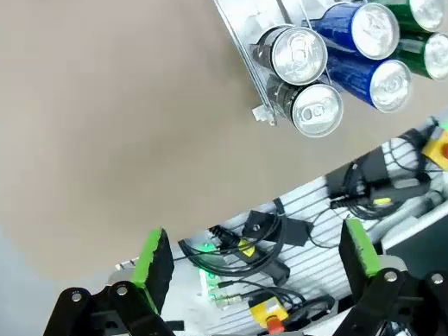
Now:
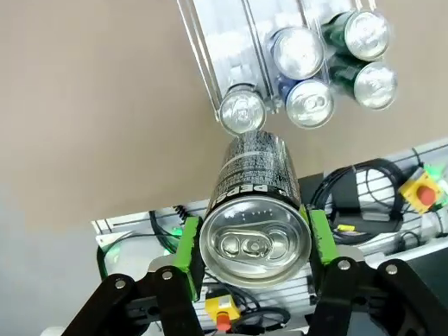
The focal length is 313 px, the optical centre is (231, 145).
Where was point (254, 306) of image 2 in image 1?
[299, 300]
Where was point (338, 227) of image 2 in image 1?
[373, 202]
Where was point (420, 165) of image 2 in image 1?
[436, 124]
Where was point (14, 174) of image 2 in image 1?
[18, 230]
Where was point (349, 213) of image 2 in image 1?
[381, 186]
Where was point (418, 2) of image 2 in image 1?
out of view
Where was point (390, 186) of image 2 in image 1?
[412, 150]
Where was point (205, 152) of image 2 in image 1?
[247, 157]
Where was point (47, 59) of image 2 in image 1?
[34, 86]
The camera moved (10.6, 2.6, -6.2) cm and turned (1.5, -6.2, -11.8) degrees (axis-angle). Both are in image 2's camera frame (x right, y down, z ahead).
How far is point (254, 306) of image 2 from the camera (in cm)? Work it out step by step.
Match in image 1: (299, 300)
Lens distortion: too large to triangulate
Estimated depth ≈ 79.2 cm
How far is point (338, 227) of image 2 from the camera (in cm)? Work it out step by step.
Match in image 1: (373, 202)
Lens distortion: too large to triangulate
Estimated depth ≈ 64.6 cm
